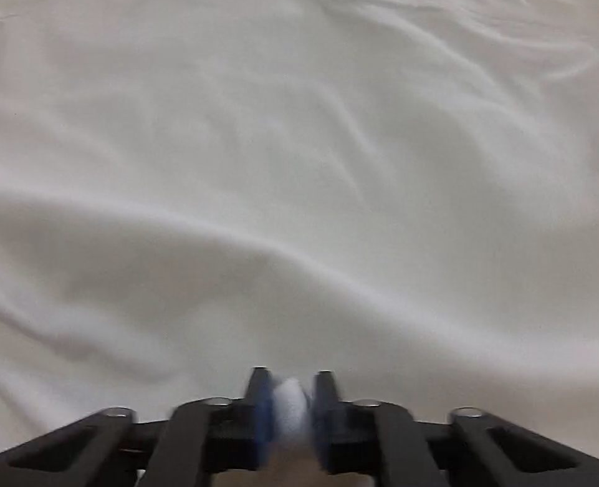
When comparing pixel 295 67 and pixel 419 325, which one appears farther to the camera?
pixel 295 67

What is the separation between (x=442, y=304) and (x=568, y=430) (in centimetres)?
7.8

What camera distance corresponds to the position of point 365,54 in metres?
0.239

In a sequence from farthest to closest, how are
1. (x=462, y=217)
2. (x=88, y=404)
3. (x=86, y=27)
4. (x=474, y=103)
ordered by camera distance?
(x=86, y=27) > (x=474, y=103) > (x=462, y=217) > (x=88, y=404)

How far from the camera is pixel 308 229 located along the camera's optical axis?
19.8 cm

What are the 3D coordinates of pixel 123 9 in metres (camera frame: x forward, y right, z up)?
(0.271, -0.117, 0.159)

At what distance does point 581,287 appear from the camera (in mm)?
181

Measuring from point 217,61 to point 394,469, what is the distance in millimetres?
230

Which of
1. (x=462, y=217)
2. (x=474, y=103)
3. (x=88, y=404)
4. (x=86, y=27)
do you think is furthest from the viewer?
(x=86, y=27)

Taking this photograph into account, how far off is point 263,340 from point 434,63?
0.171m

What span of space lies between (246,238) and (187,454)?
4.86 inches

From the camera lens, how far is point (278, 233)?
197 millimetres

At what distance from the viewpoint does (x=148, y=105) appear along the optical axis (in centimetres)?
23.2

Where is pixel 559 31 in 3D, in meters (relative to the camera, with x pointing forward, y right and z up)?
(0.242, 0.164, 0.137)

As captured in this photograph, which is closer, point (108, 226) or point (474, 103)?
point (108, 226)

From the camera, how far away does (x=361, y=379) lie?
0.170 meters

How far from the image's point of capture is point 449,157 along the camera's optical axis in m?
0.210

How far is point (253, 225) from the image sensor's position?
199mm

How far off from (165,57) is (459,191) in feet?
0.579

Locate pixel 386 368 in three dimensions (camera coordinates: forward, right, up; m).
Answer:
(0.170, 0.033, -0.047)

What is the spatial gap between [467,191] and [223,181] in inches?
4.37

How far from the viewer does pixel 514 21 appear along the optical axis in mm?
245

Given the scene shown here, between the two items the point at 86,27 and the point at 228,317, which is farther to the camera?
the point at 86,27
